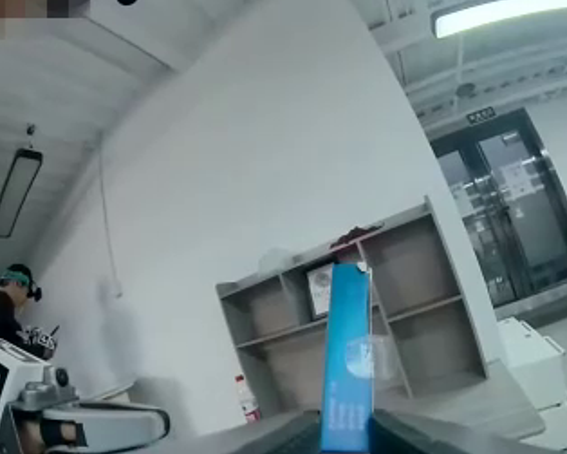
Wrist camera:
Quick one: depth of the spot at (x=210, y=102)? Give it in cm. 145.6 centimetres
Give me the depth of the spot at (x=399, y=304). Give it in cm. 85.9 centimetres
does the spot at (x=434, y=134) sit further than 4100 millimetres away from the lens nope
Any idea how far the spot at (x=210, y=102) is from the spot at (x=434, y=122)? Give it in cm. 257.9 centimetres
